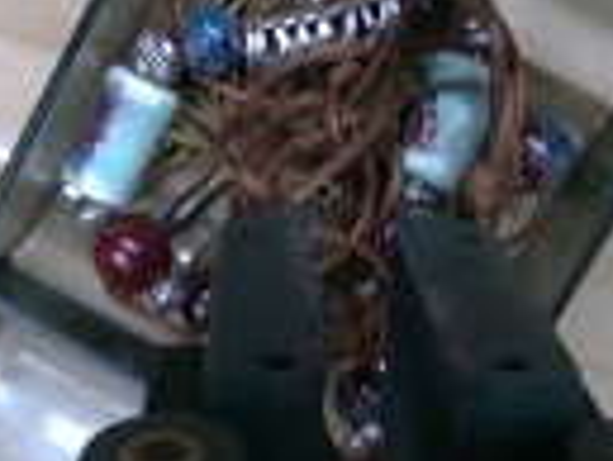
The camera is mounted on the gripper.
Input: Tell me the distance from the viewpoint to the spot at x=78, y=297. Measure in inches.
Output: 5.4
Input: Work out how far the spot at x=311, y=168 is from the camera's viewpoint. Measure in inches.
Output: 4.4
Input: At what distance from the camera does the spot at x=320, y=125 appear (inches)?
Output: 4.3
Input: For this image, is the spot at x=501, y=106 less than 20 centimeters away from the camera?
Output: yes
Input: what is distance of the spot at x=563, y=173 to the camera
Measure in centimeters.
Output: 13.4
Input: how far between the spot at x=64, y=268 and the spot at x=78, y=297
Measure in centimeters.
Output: 0.4
